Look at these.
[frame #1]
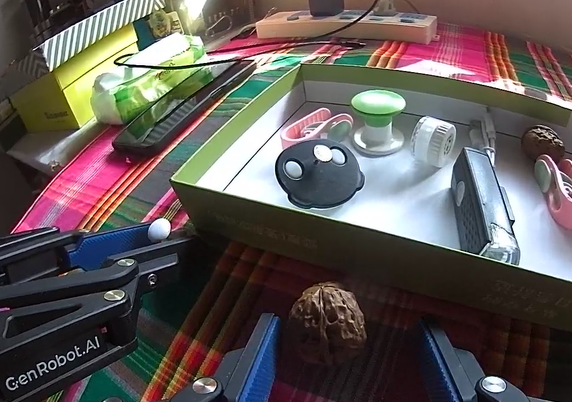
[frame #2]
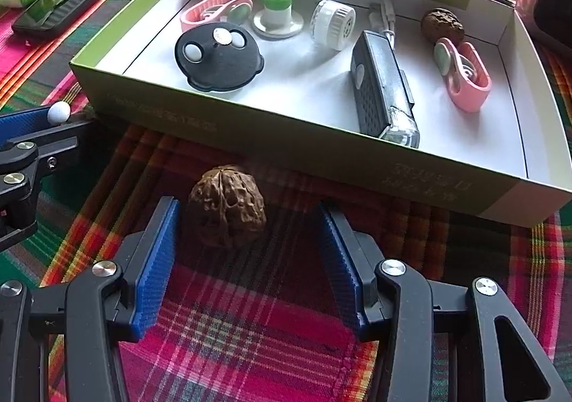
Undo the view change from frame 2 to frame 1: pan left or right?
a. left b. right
b. right

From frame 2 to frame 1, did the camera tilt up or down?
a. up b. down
a. up

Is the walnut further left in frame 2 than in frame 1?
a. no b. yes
b. yes

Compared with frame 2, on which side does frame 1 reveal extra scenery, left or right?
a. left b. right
a. left

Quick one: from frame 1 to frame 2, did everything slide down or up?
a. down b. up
b. up

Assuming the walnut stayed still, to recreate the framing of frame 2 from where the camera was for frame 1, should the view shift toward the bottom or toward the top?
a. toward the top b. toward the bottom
b. toward the bottom

